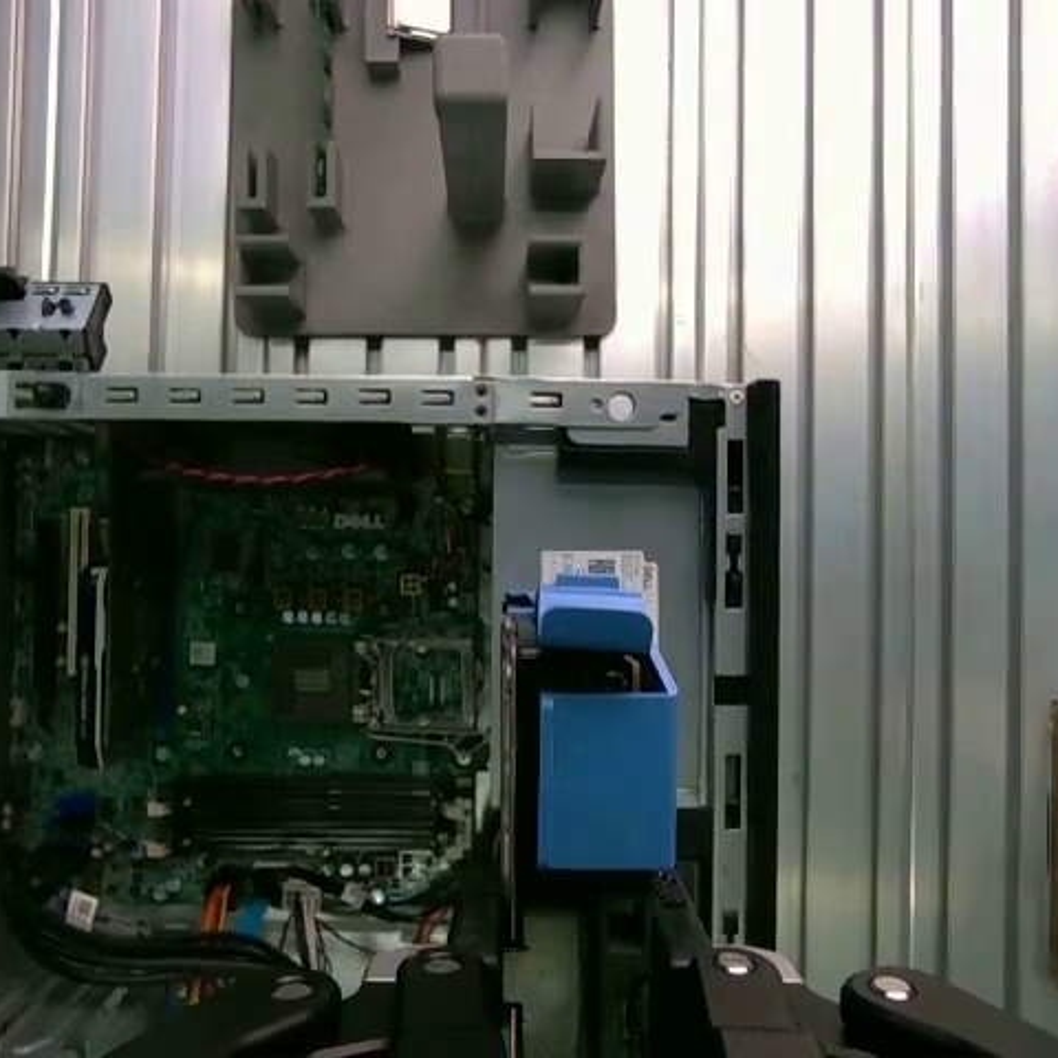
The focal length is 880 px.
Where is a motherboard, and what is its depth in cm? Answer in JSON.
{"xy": [250, 644], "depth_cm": 45.4}
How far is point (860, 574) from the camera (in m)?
0.48
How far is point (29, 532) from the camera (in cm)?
45.2
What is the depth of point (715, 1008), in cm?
9.9
